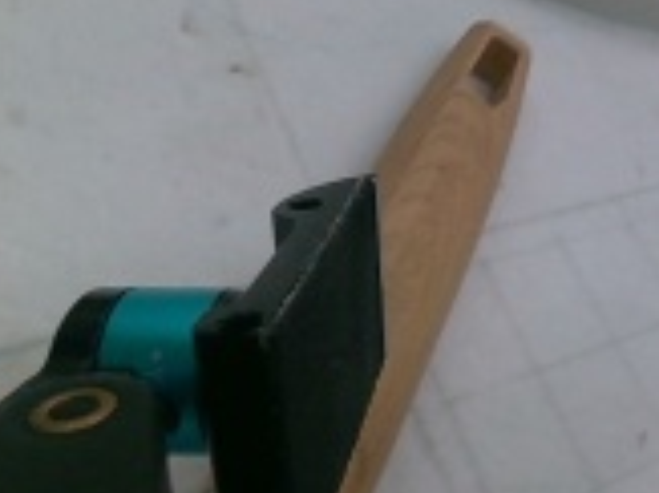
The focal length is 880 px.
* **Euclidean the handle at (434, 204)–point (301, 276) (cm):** 8.6
